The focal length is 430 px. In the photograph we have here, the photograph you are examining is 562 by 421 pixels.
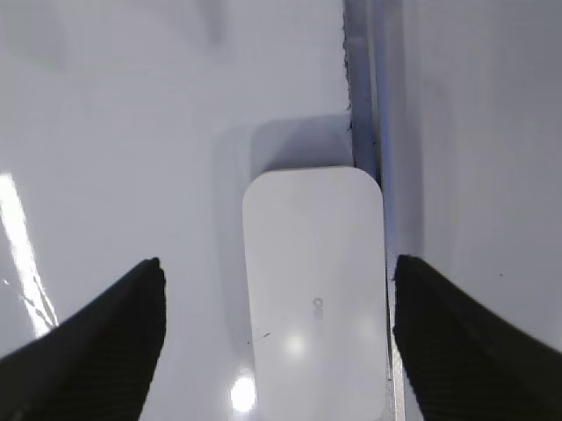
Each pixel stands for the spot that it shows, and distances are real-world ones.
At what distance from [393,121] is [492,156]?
53mm

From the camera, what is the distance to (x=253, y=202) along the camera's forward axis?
7.40 inches

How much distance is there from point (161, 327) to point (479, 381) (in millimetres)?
77

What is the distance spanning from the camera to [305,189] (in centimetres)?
18.7

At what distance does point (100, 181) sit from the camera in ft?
0.698

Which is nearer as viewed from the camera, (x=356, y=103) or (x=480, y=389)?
(x=480, y=389)

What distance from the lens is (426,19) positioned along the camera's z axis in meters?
0.198

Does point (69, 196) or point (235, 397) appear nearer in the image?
point (69, 196)

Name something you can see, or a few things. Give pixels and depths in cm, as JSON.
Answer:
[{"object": "eraser", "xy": [314, 289], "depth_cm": 19.9}]

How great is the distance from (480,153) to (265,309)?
13.0 cm

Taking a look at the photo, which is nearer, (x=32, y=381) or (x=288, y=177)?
(x=32, y=381)

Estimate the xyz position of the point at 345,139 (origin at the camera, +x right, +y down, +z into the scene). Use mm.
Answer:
(30, -26, 208)

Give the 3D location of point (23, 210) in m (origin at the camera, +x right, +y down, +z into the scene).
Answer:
(-0.130, 0.008, 0.217)

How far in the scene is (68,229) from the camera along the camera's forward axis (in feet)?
0.719

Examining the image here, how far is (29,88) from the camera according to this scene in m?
0.202

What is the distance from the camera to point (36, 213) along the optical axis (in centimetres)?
21.7

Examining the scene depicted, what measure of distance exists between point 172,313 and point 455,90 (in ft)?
0.599

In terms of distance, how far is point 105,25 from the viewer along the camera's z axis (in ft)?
0.638
